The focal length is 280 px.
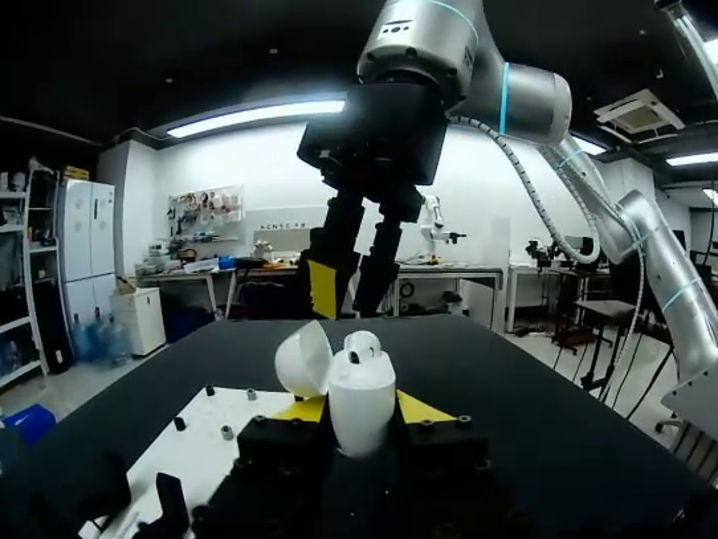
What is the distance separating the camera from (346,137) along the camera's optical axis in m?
0.183

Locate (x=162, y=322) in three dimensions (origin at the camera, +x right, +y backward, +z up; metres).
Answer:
(-2.065, -2.361, -0.513)

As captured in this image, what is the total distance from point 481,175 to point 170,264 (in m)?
3.803

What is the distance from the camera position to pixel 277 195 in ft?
10.104

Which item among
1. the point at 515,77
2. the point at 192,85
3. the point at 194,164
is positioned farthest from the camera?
the point at 194,164

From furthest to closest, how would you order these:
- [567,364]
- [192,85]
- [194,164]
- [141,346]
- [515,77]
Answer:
[194,164]
[192,85]
[141,346]
[567,364]
[515,77]

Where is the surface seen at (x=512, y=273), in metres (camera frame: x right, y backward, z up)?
(1.601, -2.626, -0.021)

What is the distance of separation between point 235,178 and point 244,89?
1.109m

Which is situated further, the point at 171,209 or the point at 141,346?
the point at 171,209

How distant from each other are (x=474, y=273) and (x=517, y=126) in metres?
2.157

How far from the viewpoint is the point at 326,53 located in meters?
2.489

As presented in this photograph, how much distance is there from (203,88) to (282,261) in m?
2.411

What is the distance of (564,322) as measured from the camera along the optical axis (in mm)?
2505

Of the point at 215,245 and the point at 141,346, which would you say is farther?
the point at 215,245

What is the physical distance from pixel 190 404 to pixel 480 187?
11.241ft

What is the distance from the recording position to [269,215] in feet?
10.105

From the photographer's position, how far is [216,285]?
292.7 cm

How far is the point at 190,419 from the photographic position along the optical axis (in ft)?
0.771

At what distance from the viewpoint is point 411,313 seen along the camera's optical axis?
2667mm

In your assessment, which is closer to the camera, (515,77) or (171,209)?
(515,77)

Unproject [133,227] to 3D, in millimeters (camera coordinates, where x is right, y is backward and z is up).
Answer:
(-2874, -2675, 598)

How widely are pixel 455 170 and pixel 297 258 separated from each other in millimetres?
2074

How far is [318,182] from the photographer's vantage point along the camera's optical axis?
10.097 ft
